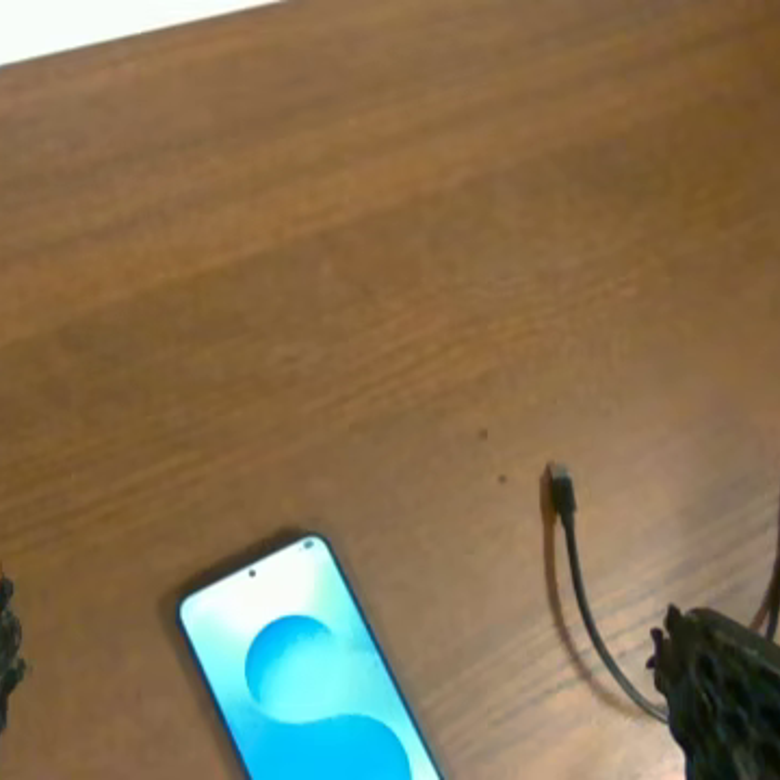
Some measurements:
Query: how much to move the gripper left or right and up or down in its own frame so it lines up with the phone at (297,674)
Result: 22 millimetres left / 174 millimetres down.
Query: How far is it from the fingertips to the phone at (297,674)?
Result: 231 millimetres.
